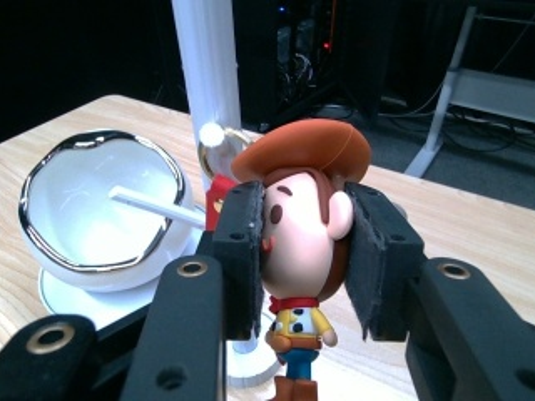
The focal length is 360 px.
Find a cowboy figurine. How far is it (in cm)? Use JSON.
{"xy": [310, 156], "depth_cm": 10.0}
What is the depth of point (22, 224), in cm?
26.5
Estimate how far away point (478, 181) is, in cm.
151.1
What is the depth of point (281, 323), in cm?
8.9
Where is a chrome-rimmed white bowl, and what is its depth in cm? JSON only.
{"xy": [104, 244], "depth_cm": 32.8}
